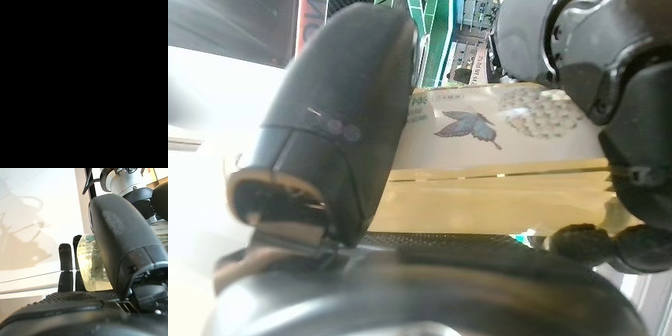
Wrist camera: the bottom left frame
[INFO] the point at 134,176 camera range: 14.4 centimeters
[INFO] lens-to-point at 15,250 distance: 53.3 centimeters
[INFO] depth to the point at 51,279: 40.9 centimeters
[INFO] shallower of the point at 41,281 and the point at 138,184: The point at 138,184
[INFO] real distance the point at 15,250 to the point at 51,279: 26.0 centimeters
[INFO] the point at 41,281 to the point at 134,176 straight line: 43.7 centimeters
